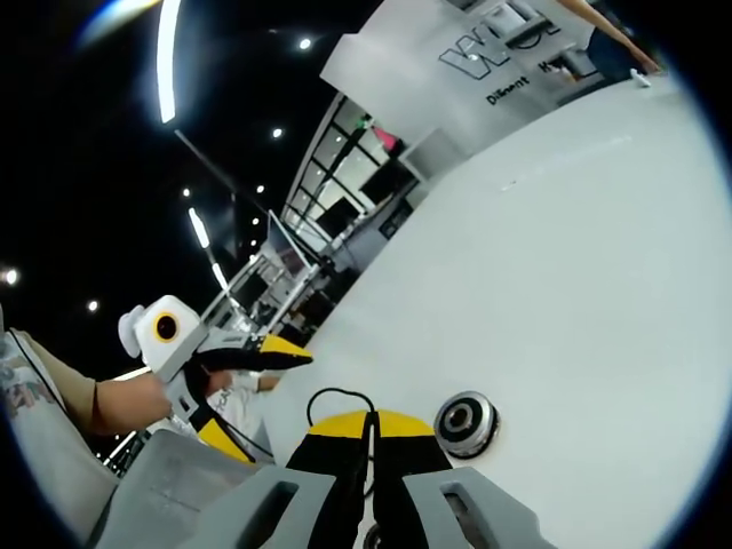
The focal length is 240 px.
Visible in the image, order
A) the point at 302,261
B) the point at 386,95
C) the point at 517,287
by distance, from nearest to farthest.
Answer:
the point at 517,287 < the point at 302,261 < the point at 386,95

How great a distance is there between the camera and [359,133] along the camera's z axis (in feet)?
9.82

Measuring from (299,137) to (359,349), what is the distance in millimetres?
3712

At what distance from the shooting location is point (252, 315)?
11.218ft

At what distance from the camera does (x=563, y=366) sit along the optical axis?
11.2cm

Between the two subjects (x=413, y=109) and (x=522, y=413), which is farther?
(x=413, y=109)

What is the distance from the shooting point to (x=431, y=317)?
0.28m

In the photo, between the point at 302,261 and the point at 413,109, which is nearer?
the point at 302,261

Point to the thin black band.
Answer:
(334,392)

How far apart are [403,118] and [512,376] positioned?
2.52m

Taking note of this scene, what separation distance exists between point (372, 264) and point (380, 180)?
2.71 metres

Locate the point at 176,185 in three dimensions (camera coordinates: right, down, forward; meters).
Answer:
(-2.200, -1.206, 1.925)

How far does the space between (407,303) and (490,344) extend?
0.18 metres

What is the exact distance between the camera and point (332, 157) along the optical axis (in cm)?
353.5

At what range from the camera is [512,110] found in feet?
4.56

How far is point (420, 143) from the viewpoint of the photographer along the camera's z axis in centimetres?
144.9

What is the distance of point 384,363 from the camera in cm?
28.1

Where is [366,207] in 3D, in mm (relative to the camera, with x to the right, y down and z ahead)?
(-35, -1437, 3999)
